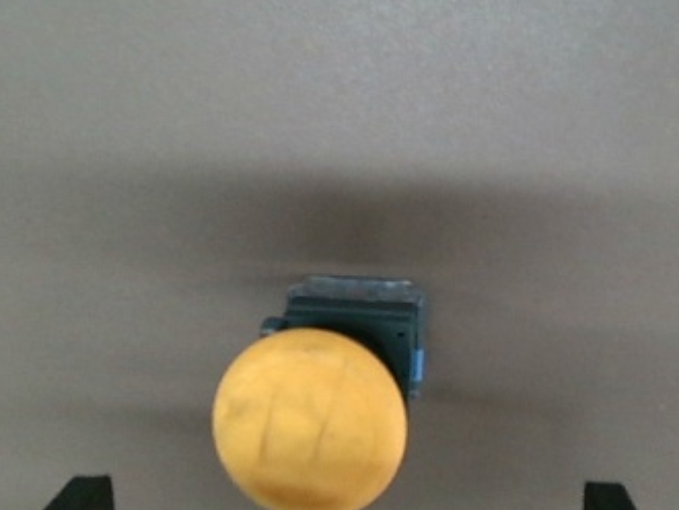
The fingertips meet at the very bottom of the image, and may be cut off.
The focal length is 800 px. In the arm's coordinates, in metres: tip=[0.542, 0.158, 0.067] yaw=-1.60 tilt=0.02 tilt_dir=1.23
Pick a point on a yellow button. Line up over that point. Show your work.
Yellow button: at (311, 422)
Where the gripper would land: (356, 502)
Gap right in the image ≈ -0.008 m
Gap up in the image ≈ 0.020 m
Image right, in the arm's axes = (cos(yaw), sin(yaw)) = (cos(-1.60), sin(-1.60)) = (-0.029, -1.000)
Image up, in the arm's axes = (-sin(yaw), cos(yaw)) = (1.000, -0.029)
Move = gap right · image right + gap up · image up = -0.008 · (-0.029, -1.000) + 0.020 · (1.000, -0.029) = (0.020, 0.007) m
Target = tip + move = (0.542, 0.158) + (0.020, 0.007) = (0.562, 0.165) m
Length of the move = √(0.020² + 0.007²) = 0.021 m
Lined up before the move (within 0.02 m)? 0.021 ≥ 0.02, so no
